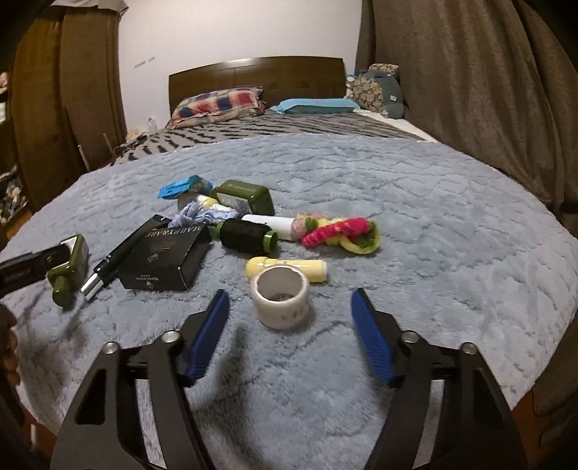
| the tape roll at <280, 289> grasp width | 0.031 m |
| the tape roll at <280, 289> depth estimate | 0.140 m |
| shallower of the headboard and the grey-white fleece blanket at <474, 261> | the grey-white fleece blanket |
